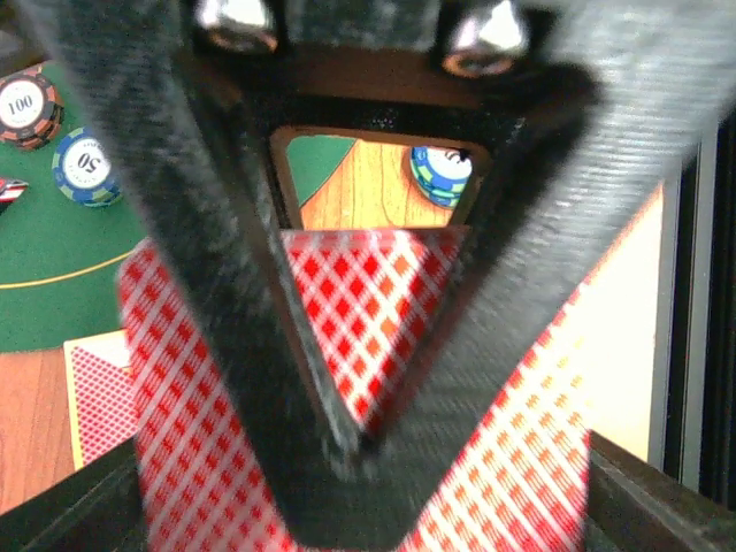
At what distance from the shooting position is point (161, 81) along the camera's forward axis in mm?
39

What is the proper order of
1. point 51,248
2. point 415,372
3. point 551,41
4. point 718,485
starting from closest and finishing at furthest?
1. point 551,41
2. point 415,372
3. point 718,485
4. point 51,248

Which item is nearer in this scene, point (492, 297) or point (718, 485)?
point (492, 297)

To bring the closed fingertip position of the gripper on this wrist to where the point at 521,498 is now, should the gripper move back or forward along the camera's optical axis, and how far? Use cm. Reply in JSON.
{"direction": "back", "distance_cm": 3.0}

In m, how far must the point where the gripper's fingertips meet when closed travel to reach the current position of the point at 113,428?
0.170

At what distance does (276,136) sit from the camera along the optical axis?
0.074 metres

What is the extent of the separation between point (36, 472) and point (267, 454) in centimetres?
25.2

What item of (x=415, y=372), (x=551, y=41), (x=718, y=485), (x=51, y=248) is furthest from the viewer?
(x=51, y=248)

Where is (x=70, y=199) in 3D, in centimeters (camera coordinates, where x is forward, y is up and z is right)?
(24.4, 4.3, -16.0)

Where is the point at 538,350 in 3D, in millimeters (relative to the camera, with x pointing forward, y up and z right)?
(62, -10, 24)

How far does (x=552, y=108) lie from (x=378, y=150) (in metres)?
0.193

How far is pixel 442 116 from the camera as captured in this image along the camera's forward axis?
2.76 inches

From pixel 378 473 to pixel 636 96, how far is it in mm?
49

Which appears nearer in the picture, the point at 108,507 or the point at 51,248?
the point at 108,507

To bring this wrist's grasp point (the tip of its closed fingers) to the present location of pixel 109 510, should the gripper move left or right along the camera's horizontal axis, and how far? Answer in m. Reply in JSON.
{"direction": "left", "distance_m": 0.039}

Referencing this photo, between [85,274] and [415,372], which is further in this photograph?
[85,274]

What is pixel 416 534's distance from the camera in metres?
0.064

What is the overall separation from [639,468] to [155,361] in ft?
0.230

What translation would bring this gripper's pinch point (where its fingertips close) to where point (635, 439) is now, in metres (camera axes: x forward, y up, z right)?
(0.112, -0.041, 0.126)

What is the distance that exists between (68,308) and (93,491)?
0.693 feet

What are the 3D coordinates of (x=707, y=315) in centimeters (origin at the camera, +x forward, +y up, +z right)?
(22.8, -1.9, 17.7)

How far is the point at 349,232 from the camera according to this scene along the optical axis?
61mm

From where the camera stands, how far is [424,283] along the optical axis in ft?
0.198

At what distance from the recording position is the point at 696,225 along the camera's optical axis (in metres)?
0.231

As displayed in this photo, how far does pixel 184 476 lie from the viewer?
65 mm

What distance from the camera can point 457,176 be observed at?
21.4 cm

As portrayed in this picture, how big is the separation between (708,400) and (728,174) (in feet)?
0.382
